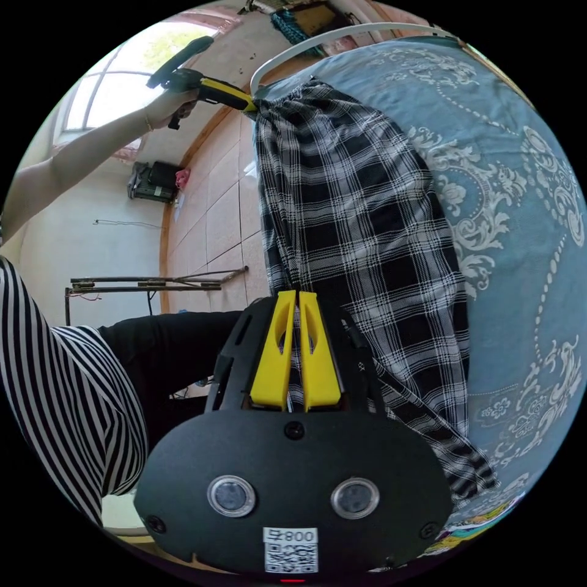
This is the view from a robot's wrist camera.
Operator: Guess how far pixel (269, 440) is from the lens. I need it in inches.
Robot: Roughly 1.6 inches from the viewpoint.
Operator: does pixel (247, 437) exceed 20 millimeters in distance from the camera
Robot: yes
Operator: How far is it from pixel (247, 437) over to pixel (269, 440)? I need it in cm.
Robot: My estimate is 0.7 centimeters.
